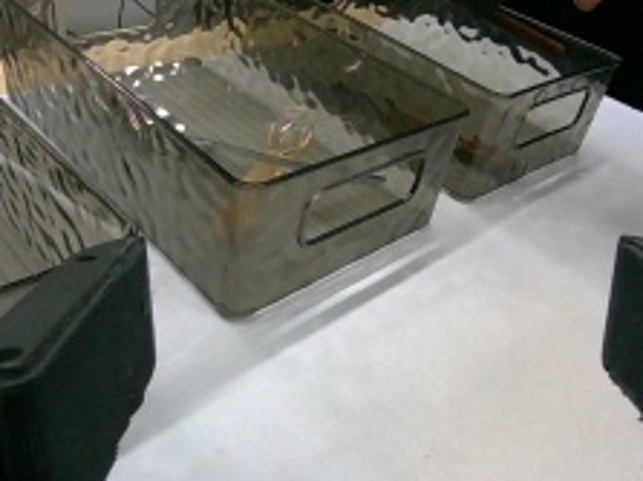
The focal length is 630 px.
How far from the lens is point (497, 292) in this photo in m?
0.335

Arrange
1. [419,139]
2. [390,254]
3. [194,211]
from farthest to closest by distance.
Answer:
[390,254] > [419,139] > [194,211]

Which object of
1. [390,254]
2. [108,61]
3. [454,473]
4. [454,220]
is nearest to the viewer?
[454,473]

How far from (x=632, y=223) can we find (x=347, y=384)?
0.252 meters

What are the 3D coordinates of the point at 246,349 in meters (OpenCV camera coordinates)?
(-0.033, 0.048, 0.278)

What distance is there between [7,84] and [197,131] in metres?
0.125

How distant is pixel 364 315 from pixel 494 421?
3.05 inches

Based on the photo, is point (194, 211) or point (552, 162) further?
point (552, 162)

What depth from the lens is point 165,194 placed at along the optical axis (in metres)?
0.289

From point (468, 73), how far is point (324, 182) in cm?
31.8

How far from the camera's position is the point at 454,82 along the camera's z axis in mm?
372

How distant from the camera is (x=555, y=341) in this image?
1.023ft

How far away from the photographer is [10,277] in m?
0.287

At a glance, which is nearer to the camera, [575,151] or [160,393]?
[160,393]

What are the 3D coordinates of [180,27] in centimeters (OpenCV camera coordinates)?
(-10.8, -16.4, 47.7)

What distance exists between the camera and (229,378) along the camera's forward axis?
264mm

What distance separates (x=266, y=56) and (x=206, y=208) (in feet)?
0.685

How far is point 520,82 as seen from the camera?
0.501 metres

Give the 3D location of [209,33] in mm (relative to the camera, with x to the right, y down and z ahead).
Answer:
(-86, -160, 479)

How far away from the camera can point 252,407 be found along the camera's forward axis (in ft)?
0.837

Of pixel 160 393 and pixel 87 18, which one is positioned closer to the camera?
pixel 160 393

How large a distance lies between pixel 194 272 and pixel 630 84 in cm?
82.6

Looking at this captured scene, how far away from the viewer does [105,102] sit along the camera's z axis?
0.304 m
